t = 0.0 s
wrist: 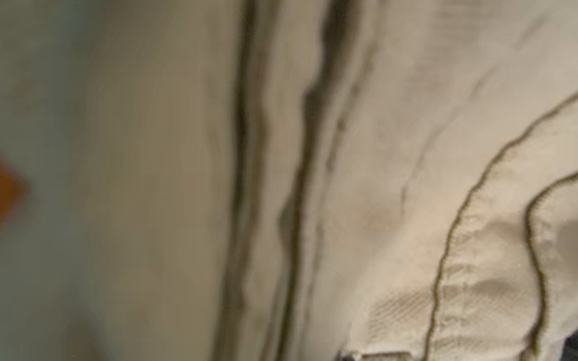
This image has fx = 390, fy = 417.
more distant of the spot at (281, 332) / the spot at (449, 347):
spot at (449, 347)
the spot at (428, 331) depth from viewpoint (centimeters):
11.8
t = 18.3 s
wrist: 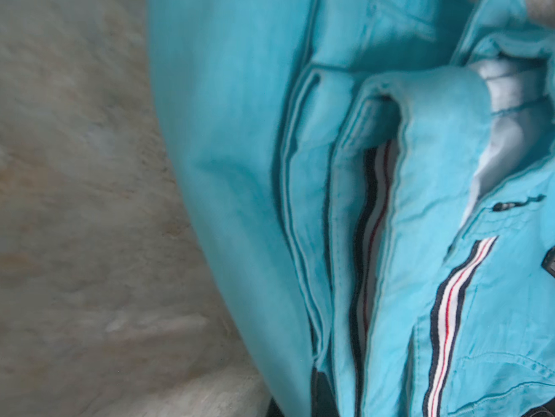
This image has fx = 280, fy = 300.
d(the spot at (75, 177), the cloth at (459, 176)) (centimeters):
9.5
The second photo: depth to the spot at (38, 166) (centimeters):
6.8
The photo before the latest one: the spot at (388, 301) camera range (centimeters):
11.0
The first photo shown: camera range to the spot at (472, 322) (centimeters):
12.0
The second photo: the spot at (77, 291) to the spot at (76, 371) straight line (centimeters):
2.2
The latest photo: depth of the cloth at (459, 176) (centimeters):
7.0
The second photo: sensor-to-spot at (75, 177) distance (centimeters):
7.2
